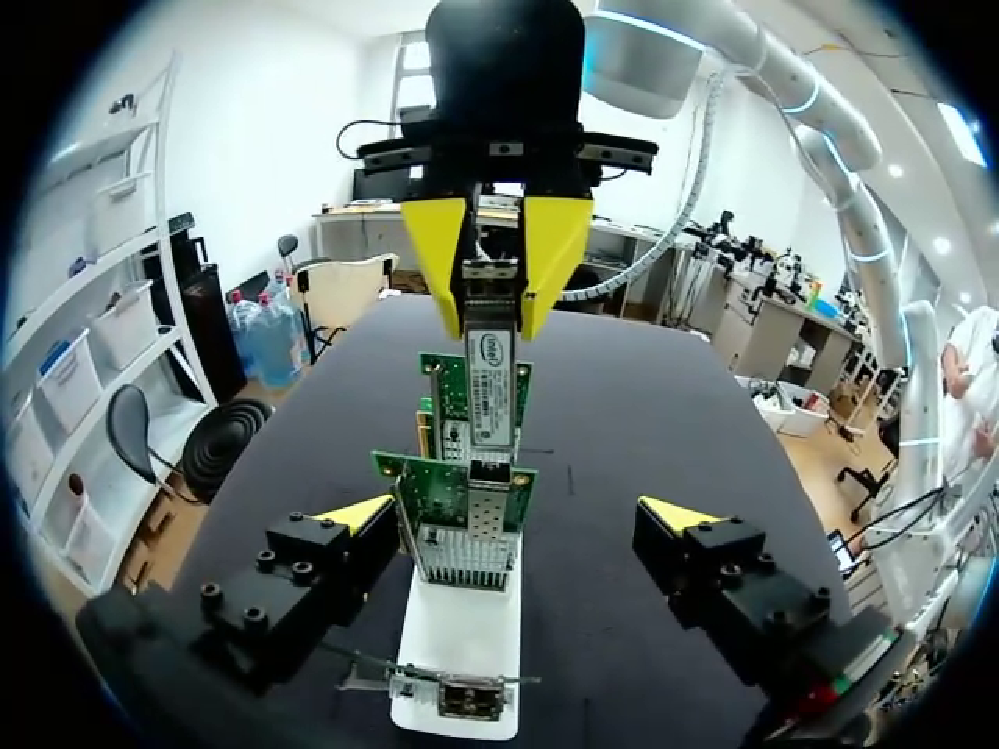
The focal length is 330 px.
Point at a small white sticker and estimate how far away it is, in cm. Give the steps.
Location: (490, 347)
Endpoints: (469, 387), (511, 387)
Span in pixels = 511 - 469 = 42 px
Actual span ≈ 1.5 cm
Distance from the camera = focal length · actual span / span in pixels = 330 · 1.5 / 42 = 11.8 cm
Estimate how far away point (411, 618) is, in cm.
17.5
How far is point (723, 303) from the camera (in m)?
1.891
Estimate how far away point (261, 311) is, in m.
1.274
